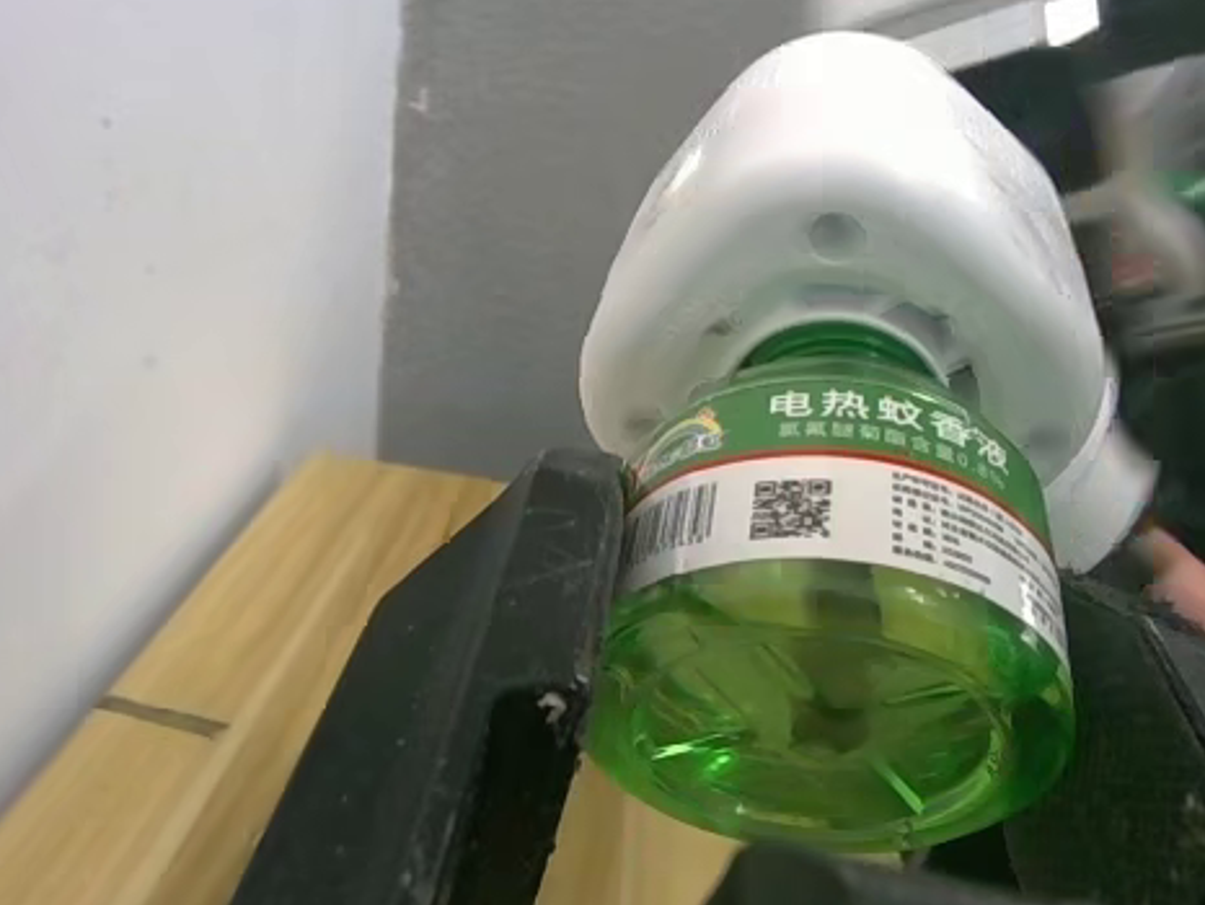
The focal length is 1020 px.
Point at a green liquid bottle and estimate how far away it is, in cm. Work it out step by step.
Position in the image: (880, 681)
Edge pixels: (623, 555), (1061, 622)
Apparent size = sqrt((1061 - 623)**2 + (622 - 555)**2) = 443 px
Real size ~ 3.4 cm
Depth = focal length * real size / apparent size = 1020 * 3.4 / 443 = 7.8 cm
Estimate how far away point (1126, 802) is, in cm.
7.6
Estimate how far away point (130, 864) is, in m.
0.291
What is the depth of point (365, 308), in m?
0.590
